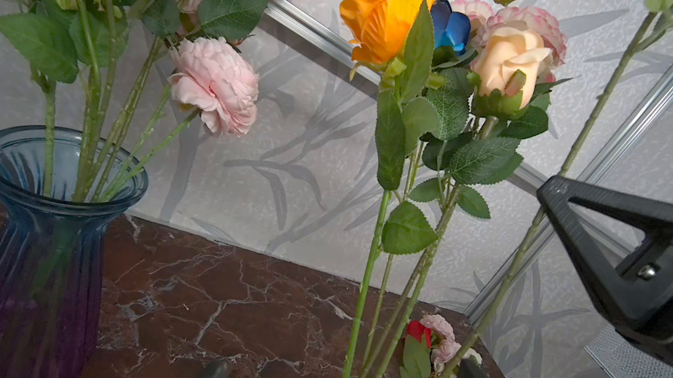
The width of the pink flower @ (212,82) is 5.0 centimetres.
